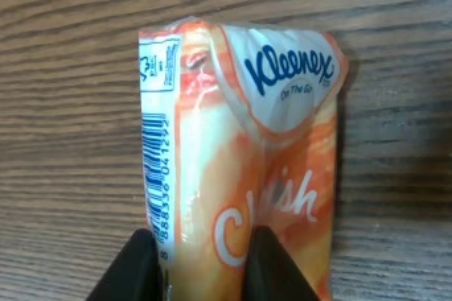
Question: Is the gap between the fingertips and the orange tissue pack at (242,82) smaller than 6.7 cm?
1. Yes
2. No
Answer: 1

